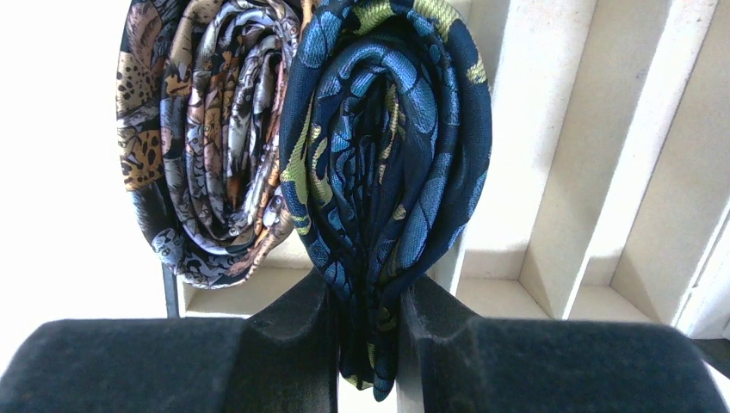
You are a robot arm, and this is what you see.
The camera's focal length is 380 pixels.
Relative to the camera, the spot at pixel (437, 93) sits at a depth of 7.7 centimetres.
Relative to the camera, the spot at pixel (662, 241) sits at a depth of 18.8 centimetres.
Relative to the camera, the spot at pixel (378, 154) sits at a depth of 9.2 centimetres.
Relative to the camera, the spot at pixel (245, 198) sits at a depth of 14.8 centimetres.
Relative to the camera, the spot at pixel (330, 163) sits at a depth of 8.8 centimetres.
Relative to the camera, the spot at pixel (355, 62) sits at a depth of 7.8 centimetres.
